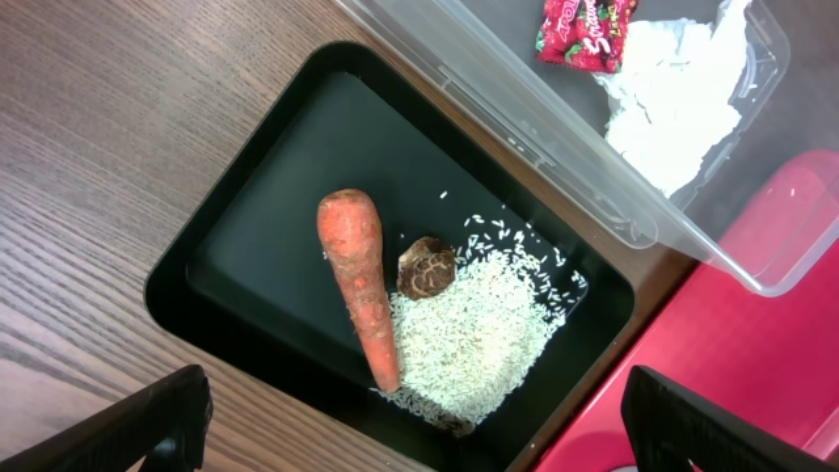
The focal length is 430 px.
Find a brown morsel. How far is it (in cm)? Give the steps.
Position in the image: (425, 268)
Edges: (426, 236), (426, 296)
Span in pixels = 296 - 236 = 60 px
True span ≈ 4.0 cm
Depth = focal length * true span / span in pixels = 430 * 4.0 / 60 = 28.7 cm
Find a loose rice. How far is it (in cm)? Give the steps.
Position in the image: (479, 321)
Edges: (409, 410), (511, 259)
Span in pixels = sqrt((511 - 409)^2 + (410 - 259)^2) = 182 px
True span ≈ 13.8 cm
Depth = focal length * true span / span in pixels = 430 * 13.8 / 182 = 32.6 cm
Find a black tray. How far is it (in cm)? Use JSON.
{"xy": [249, 249], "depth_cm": 26.9}
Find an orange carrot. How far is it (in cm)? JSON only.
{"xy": [357, 283], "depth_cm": 25.9}
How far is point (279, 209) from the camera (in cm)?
26.7
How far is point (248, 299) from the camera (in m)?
0.277
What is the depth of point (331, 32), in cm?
24.8
